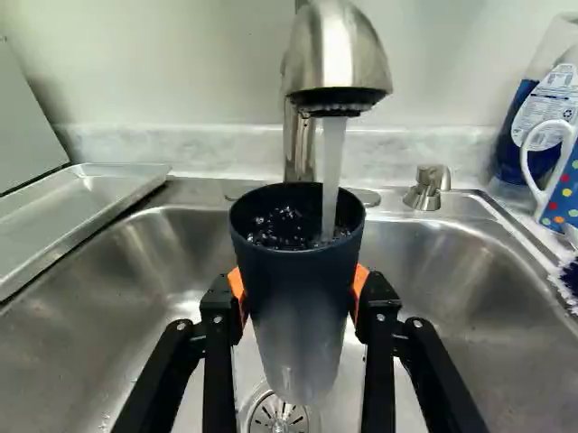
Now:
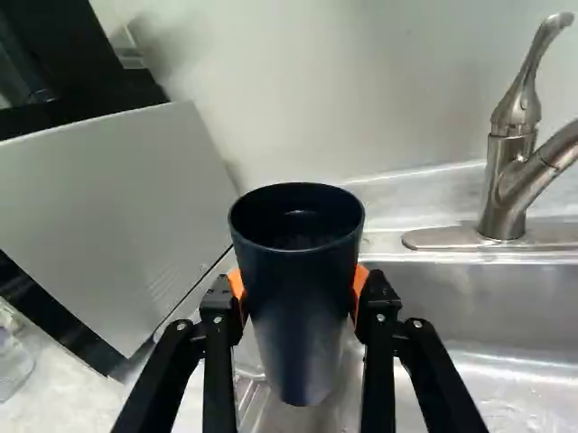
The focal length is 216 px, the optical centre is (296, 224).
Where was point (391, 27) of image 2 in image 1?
out of view
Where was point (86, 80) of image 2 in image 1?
out of view
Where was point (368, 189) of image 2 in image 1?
[206, 140]
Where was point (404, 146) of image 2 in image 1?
[240, 98]
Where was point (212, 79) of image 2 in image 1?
out of view
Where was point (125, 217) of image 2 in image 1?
out of view
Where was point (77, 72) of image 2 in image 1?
out of view
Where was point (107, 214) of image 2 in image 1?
out of view
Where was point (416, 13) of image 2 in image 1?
out of view
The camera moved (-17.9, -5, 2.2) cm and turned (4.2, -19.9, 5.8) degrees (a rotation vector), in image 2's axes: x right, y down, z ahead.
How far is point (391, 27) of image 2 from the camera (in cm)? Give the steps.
Same point in image 1: out of view, so can't triangulate
Depth ≈ 31.3 cm
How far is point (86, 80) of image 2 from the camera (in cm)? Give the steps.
Same point in image 1: out of view, so can't triangulate
Depth ≈ 29.2 cm
